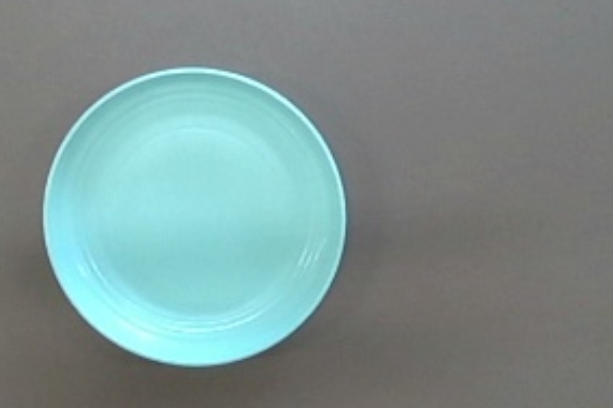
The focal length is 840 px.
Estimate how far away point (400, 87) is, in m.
0.554
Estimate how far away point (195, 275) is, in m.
0.574
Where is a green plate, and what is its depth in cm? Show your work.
Position in the image: (195, 219)
Endpoints: (42, 216), (346, 216)
Apparent size = 346 - 42 = 304 px
Physical size: about 19.9 cm
Depth = focal length * physical size / apparent size = 840 * 19.9 / 304 = 55.0 cm
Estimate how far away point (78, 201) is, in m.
0.560
